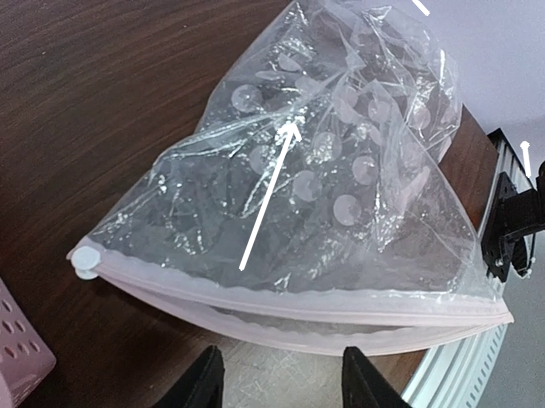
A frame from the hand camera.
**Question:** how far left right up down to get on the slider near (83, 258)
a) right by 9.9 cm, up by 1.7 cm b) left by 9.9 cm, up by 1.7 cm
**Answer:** b

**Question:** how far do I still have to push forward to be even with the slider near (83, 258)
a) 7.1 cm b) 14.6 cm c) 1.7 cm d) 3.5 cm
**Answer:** d

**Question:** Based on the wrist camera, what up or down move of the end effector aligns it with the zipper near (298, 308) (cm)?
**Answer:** up by 0.5 cm

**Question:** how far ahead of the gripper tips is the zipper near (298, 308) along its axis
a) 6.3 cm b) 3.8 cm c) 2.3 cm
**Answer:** c

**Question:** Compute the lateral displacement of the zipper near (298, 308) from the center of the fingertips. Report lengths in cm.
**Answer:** right by 0.6 cm

